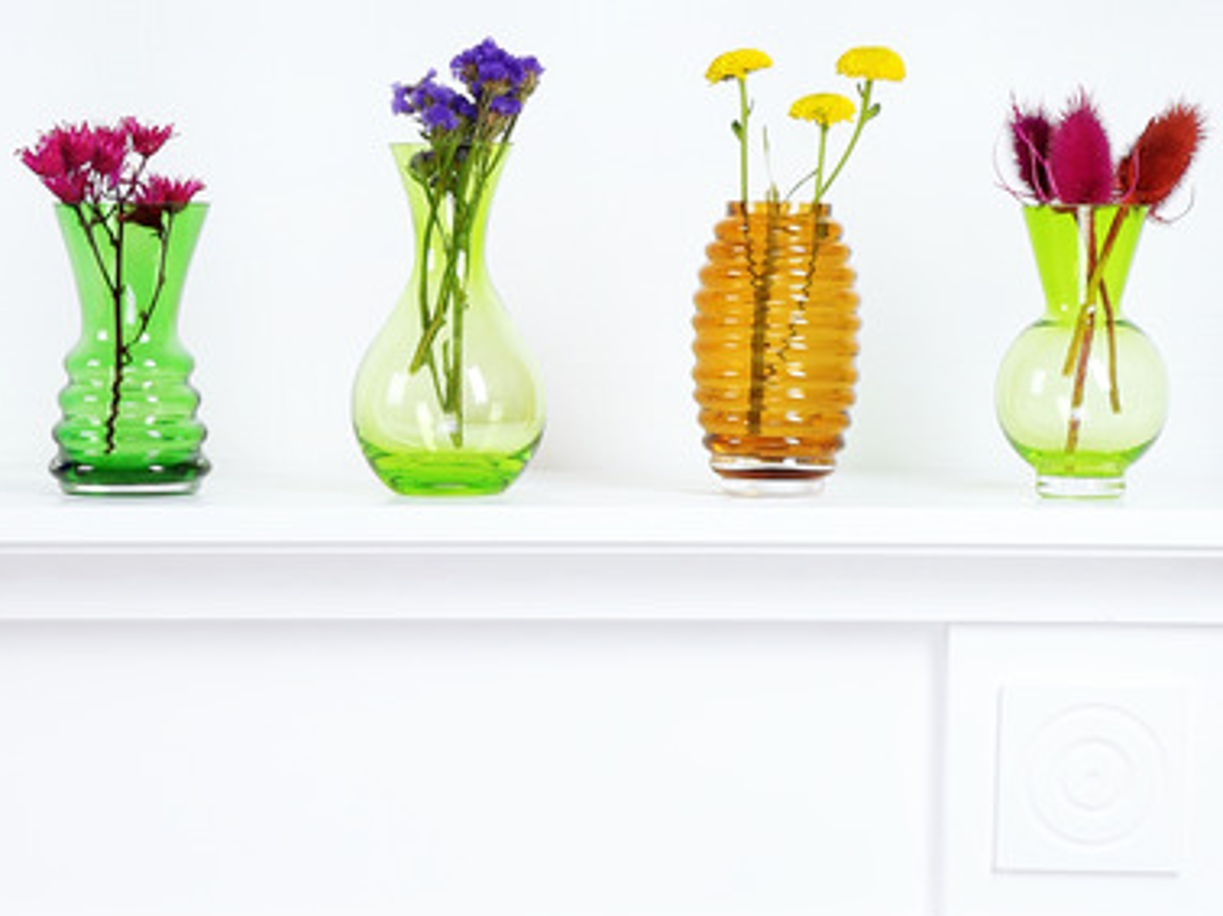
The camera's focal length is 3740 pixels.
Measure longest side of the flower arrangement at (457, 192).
Approximately 0.24 m.

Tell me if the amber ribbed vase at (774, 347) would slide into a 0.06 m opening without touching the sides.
No.

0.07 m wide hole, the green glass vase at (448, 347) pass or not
No.

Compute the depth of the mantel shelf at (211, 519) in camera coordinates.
Approximately 2.15 m.

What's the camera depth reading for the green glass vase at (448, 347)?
Approximately 2.26 m.

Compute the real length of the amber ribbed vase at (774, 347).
Approximately 0.18 m.

